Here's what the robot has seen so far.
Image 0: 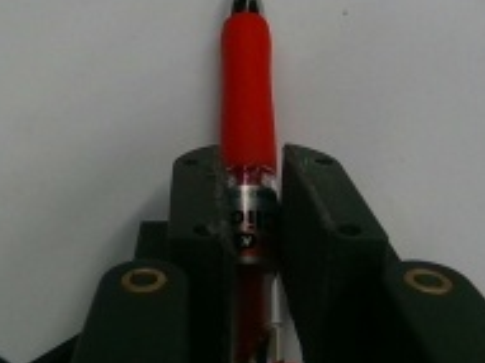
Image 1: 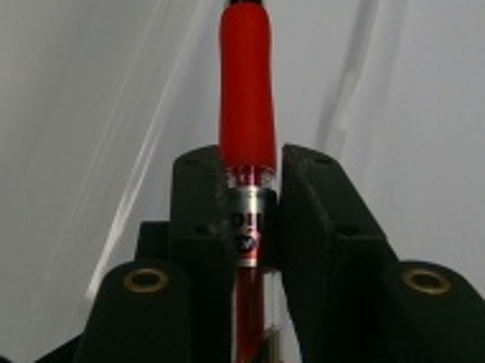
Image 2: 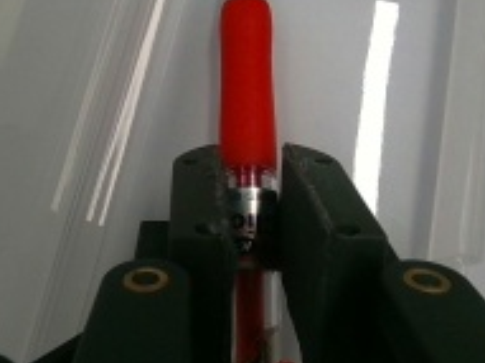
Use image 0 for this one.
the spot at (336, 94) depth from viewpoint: 135 mm
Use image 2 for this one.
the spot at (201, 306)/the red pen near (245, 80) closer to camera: the spot at (201, 306)
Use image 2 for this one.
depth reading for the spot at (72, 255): 117 mm
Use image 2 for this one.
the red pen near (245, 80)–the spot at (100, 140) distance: 43 mm
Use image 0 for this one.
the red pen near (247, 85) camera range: 103 mm
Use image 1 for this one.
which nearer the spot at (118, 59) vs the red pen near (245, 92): the red pen near (245, 92)
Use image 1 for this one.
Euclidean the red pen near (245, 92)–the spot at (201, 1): 137 mm
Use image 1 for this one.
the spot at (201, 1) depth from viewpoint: 222 mm
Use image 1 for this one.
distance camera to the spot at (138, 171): 199 mm
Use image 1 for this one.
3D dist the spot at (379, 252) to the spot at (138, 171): 137 mm
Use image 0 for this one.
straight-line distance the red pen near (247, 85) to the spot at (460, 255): 60 mm
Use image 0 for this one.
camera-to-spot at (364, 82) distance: 137 mm
